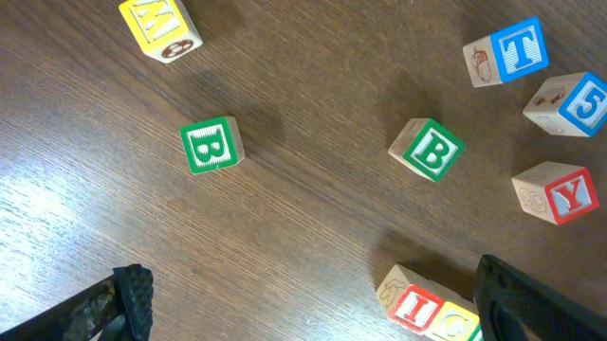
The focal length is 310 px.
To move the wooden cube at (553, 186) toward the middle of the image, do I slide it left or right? Left
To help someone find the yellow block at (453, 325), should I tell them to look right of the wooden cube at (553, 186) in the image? No
